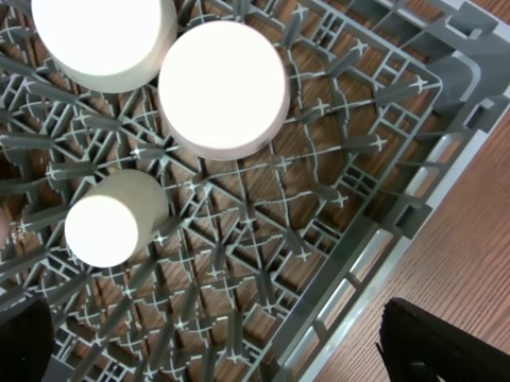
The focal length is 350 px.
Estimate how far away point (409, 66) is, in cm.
32.8
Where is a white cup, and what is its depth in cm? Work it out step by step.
Pixel: (114, 219)
Edge pixels: (90, 190), (142, 248)
Apparent size = √((142 − 90)² + (248 − 190)²) = 78 px
Physical size ≈ 6.0 cm
Distance from the camera = focal length × physical size ÷ apparent size = 350 × 6.0 ÷ 78 = 26.9 cm
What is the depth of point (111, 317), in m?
0.328
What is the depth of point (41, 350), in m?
0.090
